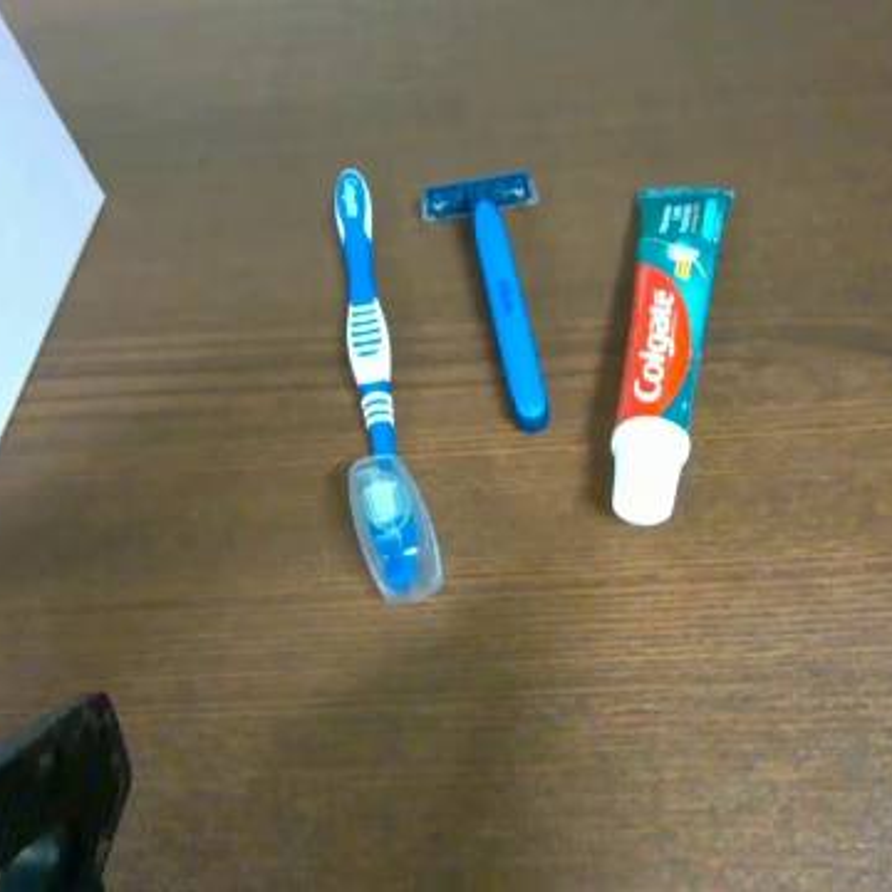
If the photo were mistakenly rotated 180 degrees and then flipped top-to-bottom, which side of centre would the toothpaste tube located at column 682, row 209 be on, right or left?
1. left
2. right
1. left
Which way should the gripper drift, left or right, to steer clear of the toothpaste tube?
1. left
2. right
1. left
